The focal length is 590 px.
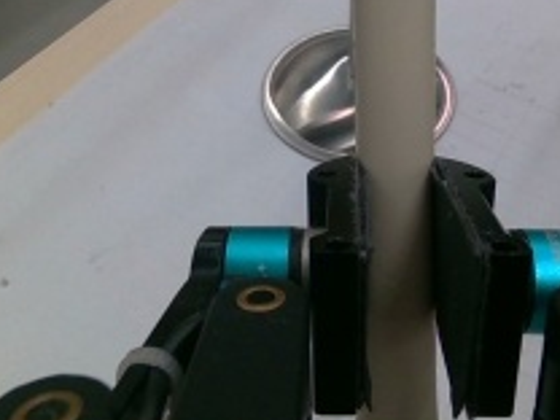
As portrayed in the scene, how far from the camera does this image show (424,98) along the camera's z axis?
0.298 ft

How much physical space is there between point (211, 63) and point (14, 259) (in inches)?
8.12

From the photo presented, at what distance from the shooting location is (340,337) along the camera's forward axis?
0.078 metres

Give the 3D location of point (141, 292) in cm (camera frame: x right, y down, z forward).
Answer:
(-8.4, 5.0, 37.3)

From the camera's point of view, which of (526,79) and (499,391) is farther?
(526,79)

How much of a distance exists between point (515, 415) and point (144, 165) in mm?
290

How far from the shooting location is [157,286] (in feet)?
1.228

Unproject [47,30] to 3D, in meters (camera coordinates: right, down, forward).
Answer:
(-0.564, -0.439, 1.466)

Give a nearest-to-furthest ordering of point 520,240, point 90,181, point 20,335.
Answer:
point 520,240, point 20,335, point 90,181

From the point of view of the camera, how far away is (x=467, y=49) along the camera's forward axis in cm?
46.5

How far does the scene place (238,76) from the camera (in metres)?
0.466

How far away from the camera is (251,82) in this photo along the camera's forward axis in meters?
0.461

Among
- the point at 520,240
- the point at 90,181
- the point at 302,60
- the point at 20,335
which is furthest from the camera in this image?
the point at 302,60

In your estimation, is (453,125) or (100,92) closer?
(453,125)

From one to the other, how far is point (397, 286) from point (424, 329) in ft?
0.035

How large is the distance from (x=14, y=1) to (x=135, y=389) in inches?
67.17

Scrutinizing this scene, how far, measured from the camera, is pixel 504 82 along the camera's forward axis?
1.455 ft

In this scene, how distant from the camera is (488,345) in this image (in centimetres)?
7.5

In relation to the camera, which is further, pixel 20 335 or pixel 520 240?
pixel 20 335

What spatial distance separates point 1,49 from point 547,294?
158.7 cm

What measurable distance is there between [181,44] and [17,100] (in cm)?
13.7

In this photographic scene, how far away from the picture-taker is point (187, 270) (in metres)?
0.377

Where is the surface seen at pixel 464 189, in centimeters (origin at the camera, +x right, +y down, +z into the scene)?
(2.9, -0.3, 8.8)
